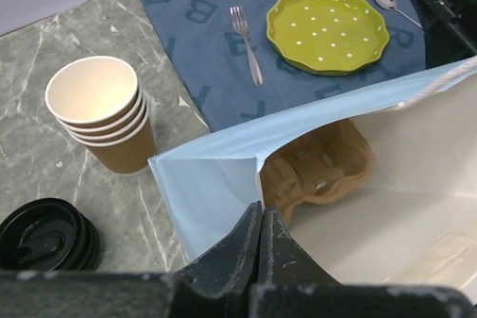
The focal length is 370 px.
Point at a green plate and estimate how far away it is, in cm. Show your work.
Pixel: (328, 28)
Edge pixels: (266, 31), (387, 31)
Size in the image = 387 − 266 = 121 px
Real size ≈ 19.5 cm
Depth = focal length × real size ÷ size in the image = 370 × 19.5 ÷ 121 = 59.6 cm
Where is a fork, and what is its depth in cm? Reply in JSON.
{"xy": [241, 27], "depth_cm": 59.9}
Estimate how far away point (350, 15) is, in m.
0.626
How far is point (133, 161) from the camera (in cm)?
43.3
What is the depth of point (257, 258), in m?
0.094
